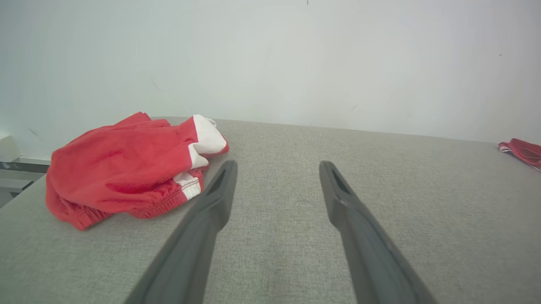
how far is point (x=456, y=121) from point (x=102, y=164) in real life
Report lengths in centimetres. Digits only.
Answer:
89.8
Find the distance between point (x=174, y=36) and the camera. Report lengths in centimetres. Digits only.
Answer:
51.7
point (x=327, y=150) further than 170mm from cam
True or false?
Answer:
True.
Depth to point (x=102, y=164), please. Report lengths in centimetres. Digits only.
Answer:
24.8
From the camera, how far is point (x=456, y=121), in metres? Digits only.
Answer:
0.632
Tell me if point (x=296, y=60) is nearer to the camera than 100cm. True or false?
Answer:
True.
